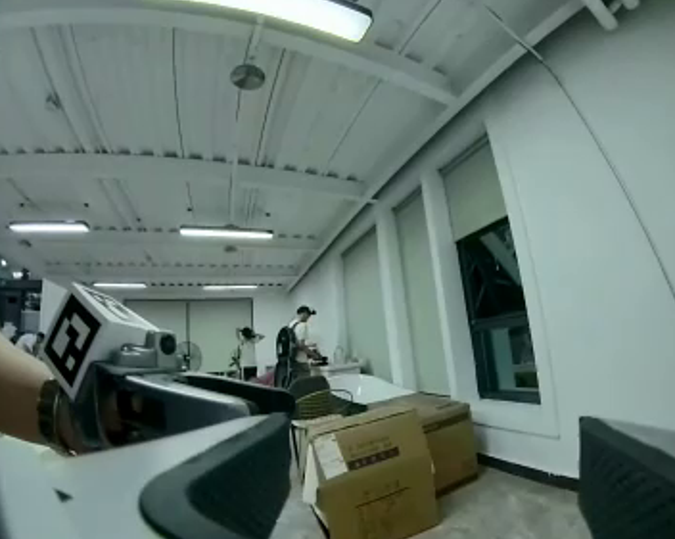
What distance is there between the surface at (177, 254) and the surface at (426, 273)? Roughly is fine. Answer in a sentence. They're about 4.6 meters apart.
The surface at (177, 254) and the surface at (641, 173): which one is nearer to the camera? Answer in a sentence. It's the surface at (641, 173).
The surface at (511, 367) is less than 1 meter from camera, true? nope
